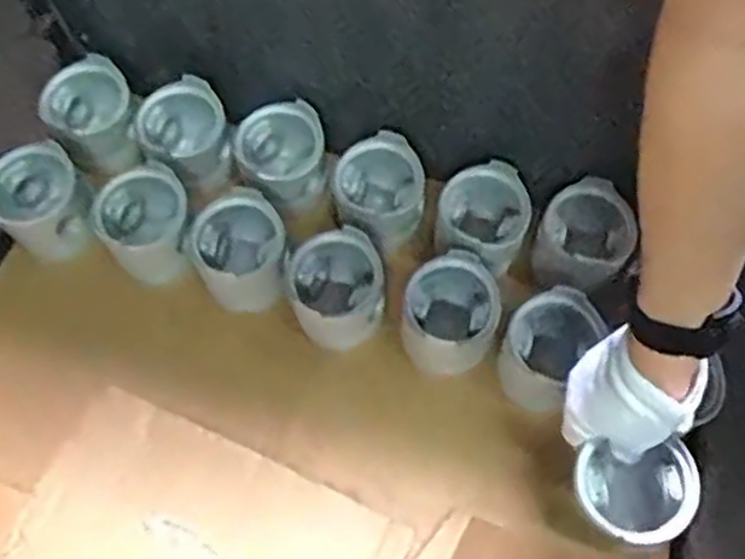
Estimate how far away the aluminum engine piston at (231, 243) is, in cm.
72.5
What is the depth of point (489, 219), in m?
0.690
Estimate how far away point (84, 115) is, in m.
0.733
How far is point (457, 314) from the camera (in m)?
0.659
